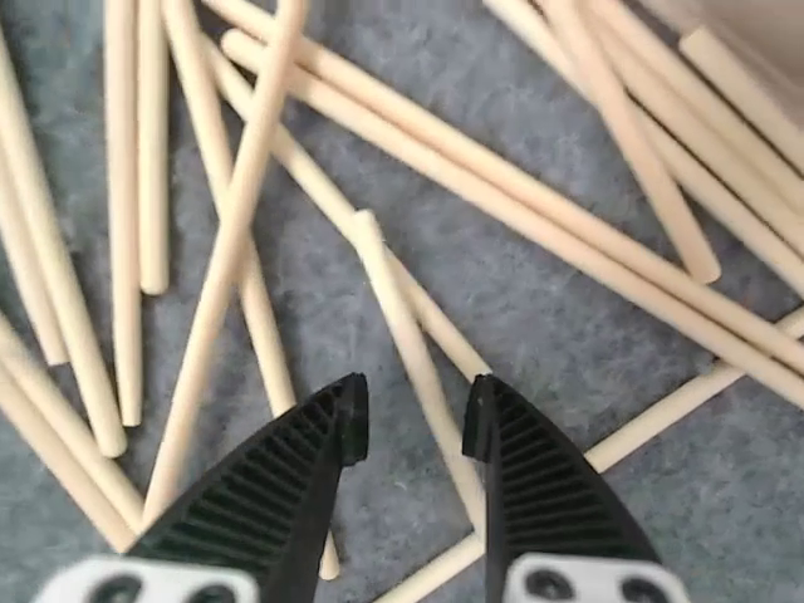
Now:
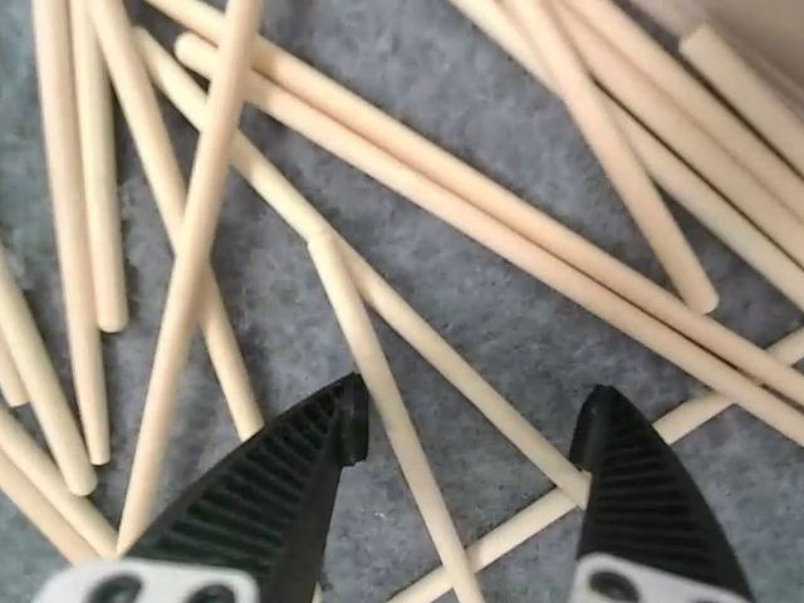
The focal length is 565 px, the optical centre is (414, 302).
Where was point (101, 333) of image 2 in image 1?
[142, 295]
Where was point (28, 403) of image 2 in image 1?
[66, 363]
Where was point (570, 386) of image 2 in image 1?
[582, 358]
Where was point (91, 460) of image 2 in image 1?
[122, 421]
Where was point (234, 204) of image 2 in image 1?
[273, 180]
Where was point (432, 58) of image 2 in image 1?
[459, 50]
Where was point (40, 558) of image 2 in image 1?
[64, 528]
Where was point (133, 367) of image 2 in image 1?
[169, 333]
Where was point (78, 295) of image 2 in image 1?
[124, 259]
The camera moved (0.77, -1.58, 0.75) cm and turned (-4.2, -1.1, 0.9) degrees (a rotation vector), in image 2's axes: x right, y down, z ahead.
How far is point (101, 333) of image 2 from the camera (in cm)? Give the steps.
Same point in image 1: (142, 295)
Lens distortion: small
Corrected for the turn = (142, 295) rotated by (4.2, 1.1, -0.9) degrees = (154, 258)
Shift in y = 258 − 333 = -75 px
Pixels from centre = 258 − 302 = -44 px
Depth = (focal length × move down − pixels from centre × move ahead) / shift = (565 × (-1.58) − (-44) × 0.75) / (-75) = (-892.7 − (-33)) / (-75) = -859.7 / (-75) = 11.5 cm
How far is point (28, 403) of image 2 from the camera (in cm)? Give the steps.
Same point in image 1: (66, 363)
Lens distortion: small
Corrected for the turn = (66, 363) rotated by (4.2, 1.1, -0.9) degrees = (83, 326)
Shift in y = 326 − 403 = -77 px
Pixels from centre = 326 − 302 = 24 px
Depth = (focal length × move down − pixels from centre × move ahead) / shift = (565 × (-1.58) − 24 × 0.75) / (-77) = (-892.7 − 18) / (-77) = -910.7 / (-77) = 11.8 cm
